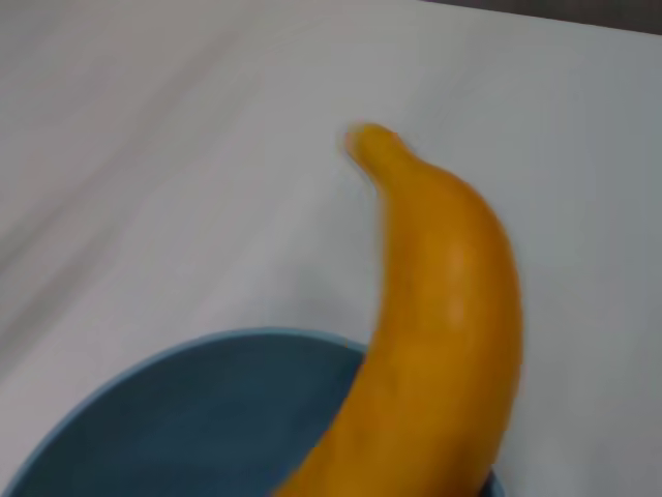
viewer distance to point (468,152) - 30.2cm
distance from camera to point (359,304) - 25.8cm
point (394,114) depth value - 33.0cm
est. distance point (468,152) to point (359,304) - 9.8cm
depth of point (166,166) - 33.8cm
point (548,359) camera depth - 22.8cm
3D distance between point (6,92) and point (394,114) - 26.4cm
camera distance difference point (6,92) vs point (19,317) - 12.7cm
